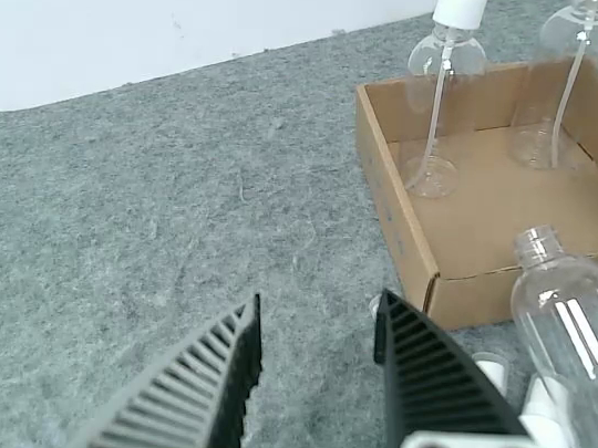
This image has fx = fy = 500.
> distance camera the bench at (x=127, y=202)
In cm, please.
approx. 33.7 cm
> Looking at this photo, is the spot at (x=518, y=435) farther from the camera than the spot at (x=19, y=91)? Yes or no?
no
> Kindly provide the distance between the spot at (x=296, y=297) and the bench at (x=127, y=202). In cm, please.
approx. 13.9 cm
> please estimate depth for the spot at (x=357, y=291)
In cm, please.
approx. 27.5 cm
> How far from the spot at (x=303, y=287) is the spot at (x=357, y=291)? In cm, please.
approx. 3.0 cm
